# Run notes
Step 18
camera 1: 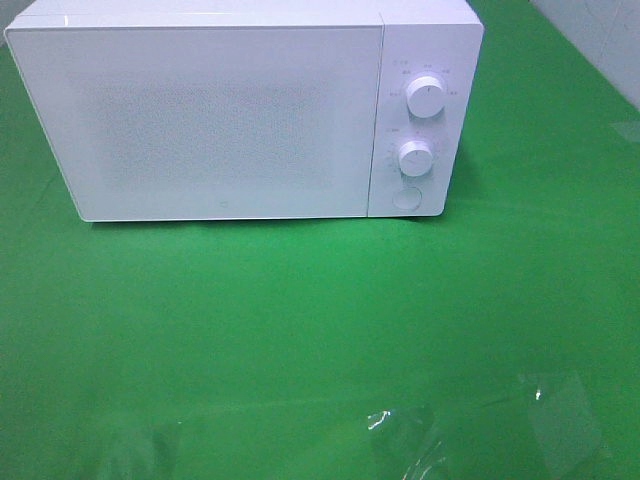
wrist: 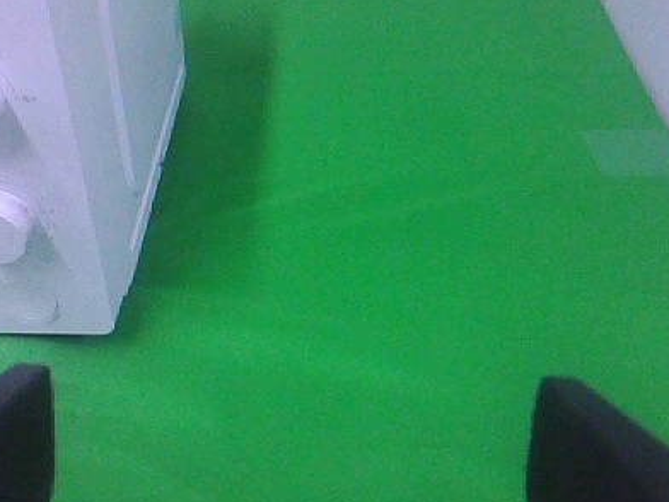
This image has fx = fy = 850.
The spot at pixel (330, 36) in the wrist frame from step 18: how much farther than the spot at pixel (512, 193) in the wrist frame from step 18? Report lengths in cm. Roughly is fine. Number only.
15
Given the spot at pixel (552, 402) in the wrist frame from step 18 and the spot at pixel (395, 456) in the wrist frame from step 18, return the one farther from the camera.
spot at pixel (395, 456) in the wrist frame from step 18
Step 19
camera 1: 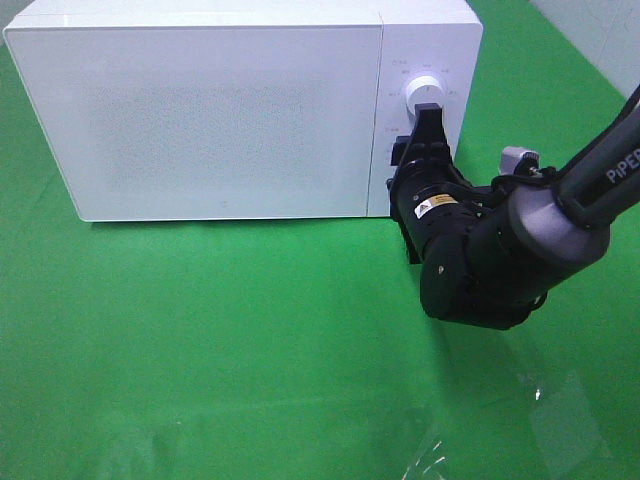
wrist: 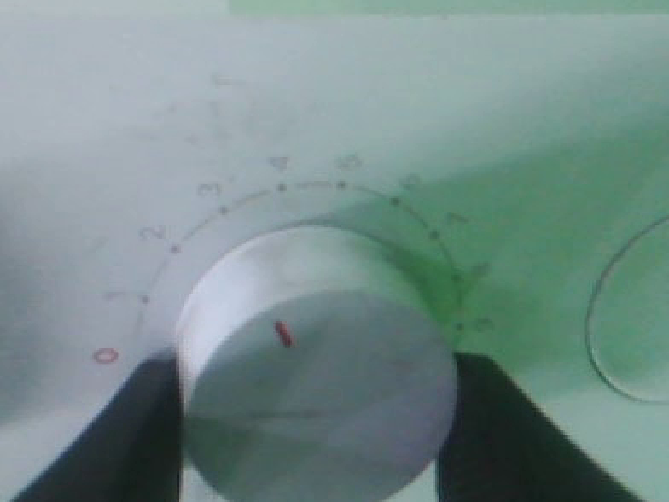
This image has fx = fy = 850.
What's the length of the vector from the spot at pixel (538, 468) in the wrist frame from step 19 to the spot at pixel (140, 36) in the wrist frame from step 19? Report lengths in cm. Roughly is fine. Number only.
7
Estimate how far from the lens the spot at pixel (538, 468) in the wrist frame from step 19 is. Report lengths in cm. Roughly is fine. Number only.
9
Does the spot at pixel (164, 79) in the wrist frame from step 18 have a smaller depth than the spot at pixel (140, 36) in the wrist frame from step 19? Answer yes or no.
No
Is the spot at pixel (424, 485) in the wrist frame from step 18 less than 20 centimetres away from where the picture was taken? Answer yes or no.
No
